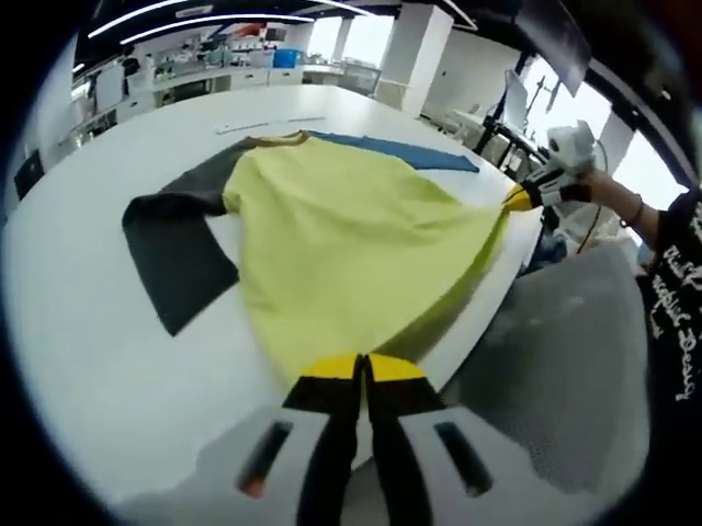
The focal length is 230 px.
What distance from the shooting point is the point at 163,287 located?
157mm

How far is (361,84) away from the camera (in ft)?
7.271

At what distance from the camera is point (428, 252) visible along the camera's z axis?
0.260 meters

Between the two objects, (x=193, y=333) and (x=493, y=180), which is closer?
(x=193, y=333)

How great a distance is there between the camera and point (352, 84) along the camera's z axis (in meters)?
2.234

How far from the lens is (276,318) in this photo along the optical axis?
175 mm

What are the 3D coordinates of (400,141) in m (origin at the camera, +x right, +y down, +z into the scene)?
(0.102, -0.293, 0.530)

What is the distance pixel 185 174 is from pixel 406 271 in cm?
35.0

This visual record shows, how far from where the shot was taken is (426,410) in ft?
0.204

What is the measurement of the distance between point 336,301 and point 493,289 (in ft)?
0.657

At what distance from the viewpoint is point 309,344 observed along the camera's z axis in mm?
164

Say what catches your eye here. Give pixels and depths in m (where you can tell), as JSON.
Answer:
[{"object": "long-sleeved shirt", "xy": [351, 236], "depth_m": 0.252}, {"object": "white bench", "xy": [77, 318]}]

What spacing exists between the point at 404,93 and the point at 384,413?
4.405m

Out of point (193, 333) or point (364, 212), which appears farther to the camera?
point (364, 212)

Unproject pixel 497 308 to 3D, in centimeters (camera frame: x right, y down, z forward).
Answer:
(16.6, 6.2, 24.0)

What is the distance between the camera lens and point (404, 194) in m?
0.334

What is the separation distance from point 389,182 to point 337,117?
1.209 ft

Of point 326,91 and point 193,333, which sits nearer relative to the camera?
point 193,333
